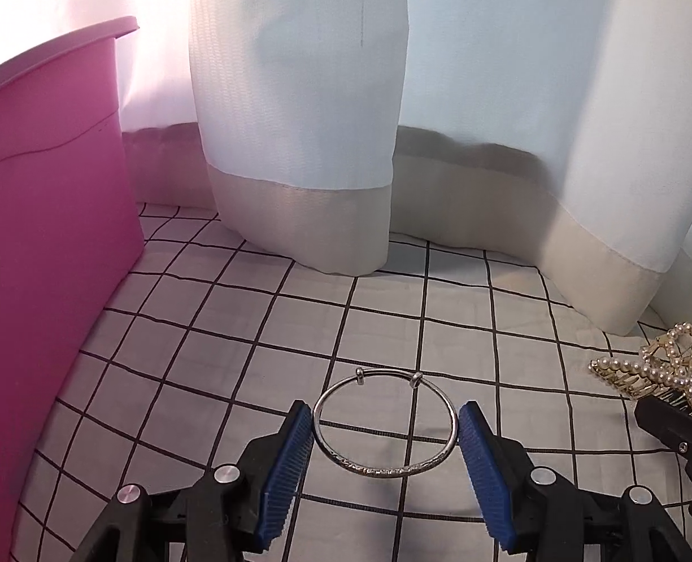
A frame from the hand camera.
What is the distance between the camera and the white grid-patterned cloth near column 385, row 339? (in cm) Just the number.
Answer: 20.1
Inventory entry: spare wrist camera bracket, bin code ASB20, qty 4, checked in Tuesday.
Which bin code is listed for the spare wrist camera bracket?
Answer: ASB20
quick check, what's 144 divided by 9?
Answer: 144 divided by 9 is 16.
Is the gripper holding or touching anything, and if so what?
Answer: The gripper has a thin silver bangle between its two fingers.
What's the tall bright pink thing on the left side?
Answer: A plastic bin or tub
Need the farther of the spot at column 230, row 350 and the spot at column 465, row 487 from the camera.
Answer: spot at column 230, row 350
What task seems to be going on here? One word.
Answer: Grasping
